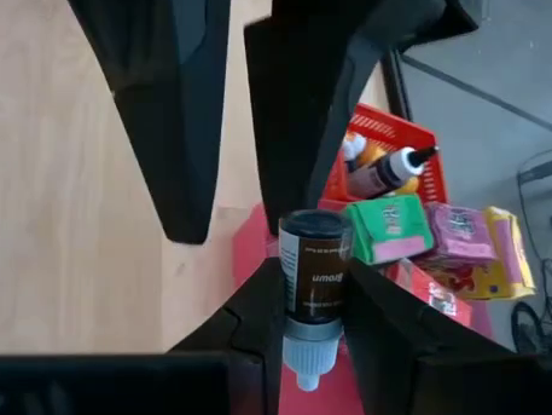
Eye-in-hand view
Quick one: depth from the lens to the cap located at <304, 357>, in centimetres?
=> About 9.9 cm.
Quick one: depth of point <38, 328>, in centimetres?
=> About 24.6 cm.
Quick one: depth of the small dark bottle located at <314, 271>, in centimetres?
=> About 9.1 cm.
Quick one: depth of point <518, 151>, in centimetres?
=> About 255.0 cm.
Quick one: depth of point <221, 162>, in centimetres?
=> About 35.9 cm.
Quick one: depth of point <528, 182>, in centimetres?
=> About 248.2 cm.
